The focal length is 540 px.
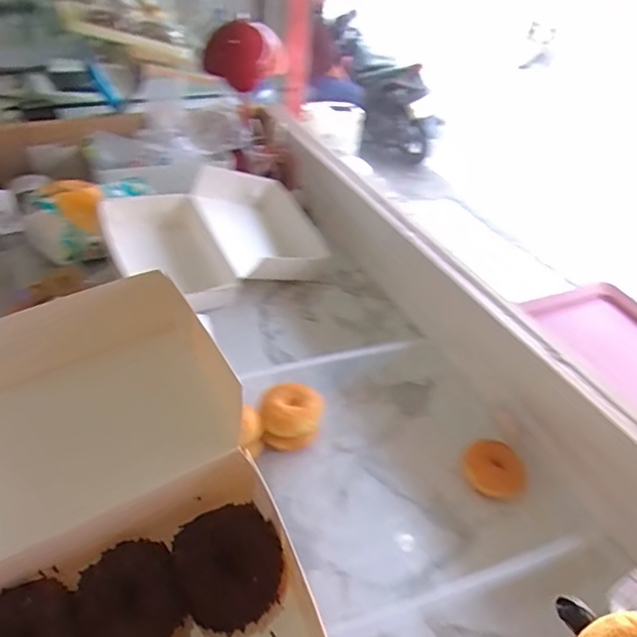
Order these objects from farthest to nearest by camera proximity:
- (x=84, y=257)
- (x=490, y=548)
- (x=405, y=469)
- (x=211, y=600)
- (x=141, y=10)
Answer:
(x=141, y=10), (x=84, y=257), (x=405, y=469), (x=490, y=548), (x=211, y=600)

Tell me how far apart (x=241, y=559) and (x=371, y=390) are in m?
0.37

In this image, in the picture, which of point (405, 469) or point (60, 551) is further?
point (405, 469)

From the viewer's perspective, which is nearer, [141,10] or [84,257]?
[84,257]

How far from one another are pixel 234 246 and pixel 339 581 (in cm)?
57.3

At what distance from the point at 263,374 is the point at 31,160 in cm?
63.1

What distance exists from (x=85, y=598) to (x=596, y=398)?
486 millimetres

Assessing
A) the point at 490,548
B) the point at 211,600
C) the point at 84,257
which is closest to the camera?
the point at 211,600

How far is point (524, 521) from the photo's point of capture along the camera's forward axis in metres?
0.54

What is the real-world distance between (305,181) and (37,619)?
2.593 feet

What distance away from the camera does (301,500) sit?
54.7 cm

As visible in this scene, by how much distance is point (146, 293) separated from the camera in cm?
42.5

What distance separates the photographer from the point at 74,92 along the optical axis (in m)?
1.28

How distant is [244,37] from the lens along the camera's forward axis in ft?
2.91

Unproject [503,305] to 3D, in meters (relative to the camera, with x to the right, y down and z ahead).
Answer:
(0.216, -0.015, 0.632)

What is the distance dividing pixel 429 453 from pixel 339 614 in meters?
0.20

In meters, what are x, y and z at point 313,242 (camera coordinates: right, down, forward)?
(-0.008, -0.136, 0.968)

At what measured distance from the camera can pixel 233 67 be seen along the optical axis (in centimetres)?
89.9

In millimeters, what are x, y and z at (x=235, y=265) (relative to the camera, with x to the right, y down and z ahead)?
(-144, -91, 938)

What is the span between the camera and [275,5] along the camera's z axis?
1.83m

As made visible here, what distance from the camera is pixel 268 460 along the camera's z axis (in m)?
0.60

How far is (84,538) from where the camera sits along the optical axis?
0.34m

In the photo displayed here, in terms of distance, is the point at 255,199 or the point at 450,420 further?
the point at 255,199
